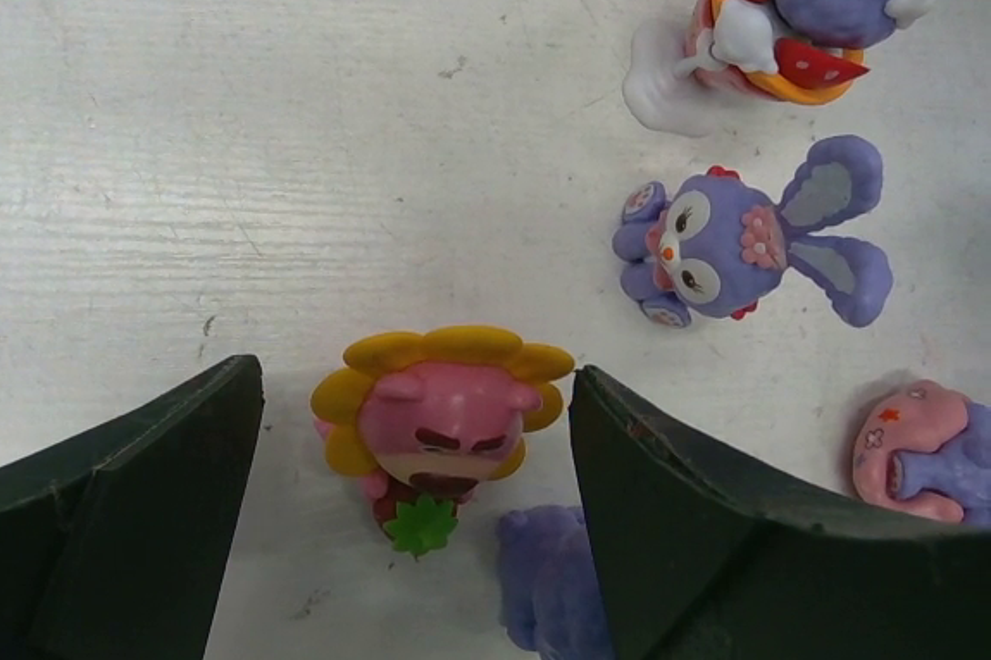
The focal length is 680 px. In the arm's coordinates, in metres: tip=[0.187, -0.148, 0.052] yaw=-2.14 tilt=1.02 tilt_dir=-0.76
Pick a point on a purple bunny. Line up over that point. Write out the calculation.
Purple bunny: pixel (559, 591)
Where the gripper would land: (413, 377)
Gap right in the image ≈ 0.032 m
Gap up in the image ≈ -0.047 m
Image right, in the arm's axes = (cos(yaw), sin(yaw)) = (cos(-2.14), sin(-2.14)) = (-0.539, -0.842)
Image up, in the arm's axes = (-sin(yaw), cos(yaw)) = (0.842, -0.539)
Move = gap right × image right + gap up × image up = 0.032 × (-0.539, -0.842) + (-0.047) × (0.842, -0.539) = (-0.057, -0.002) m
New position = tip + move = (0.187, -0.148) + (-0.057, -0.002) = (0.130, -0.150) m
Length of the move = √((-0.057)² + (-0.002)²) = 0.057 m
Lined up before the move (within 0.02 m)? 0.057 ≥ 0.02, so no
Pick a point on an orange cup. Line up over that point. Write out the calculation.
Orange cup: pixel (816, 93)
Where the gripper would land: (413, 377)
Gap right in the image ≈ 0.104 m
Gap up in the image ≈ 0.074 m
Image right, in the arm's axes = (cos(yaw), sin(yaw)) = (cos(-2.14), sin(-2.14)) = (-0.539, -0.842)
Image up, in the arm's axes = (-sin(yaw), cos(yaw)) = (0.842, -0.539)
Move = gap right × image right + gap up × image up = 0.104 × (-0.539, -0.842) + 0.074 × (0.842, -0.539) = (0.006, -0.127) m
New position = tip + move = (0.187, -0.148) + (0.006, -0.127) = (0.193, -0.275) m
Length of the move = √(0.006² + (-0.127)²) = 0.127 m
Lined up before the move (within 0.02 m)? 0.127 ≥ 0.02, so no
